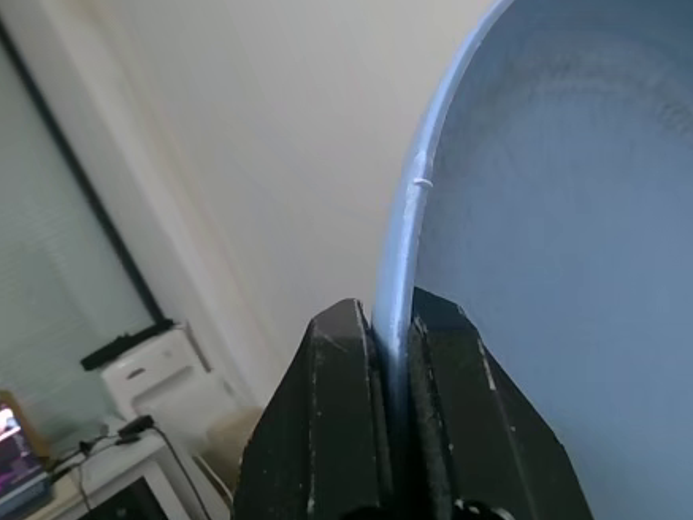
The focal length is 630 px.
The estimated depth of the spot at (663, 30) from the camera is 159 mm.
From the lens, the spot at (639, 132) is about 163 mm away.
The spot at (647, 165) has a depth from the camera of 165 mm.
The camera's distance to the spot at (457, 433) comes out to 65 mm.
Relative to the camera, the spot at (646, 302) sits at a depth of 156 mm.
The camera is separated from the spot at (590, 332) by 139 mm.
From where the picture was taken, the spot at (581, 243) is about 146 mm away.
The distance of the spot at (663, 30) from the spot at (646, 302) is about 67 mm.
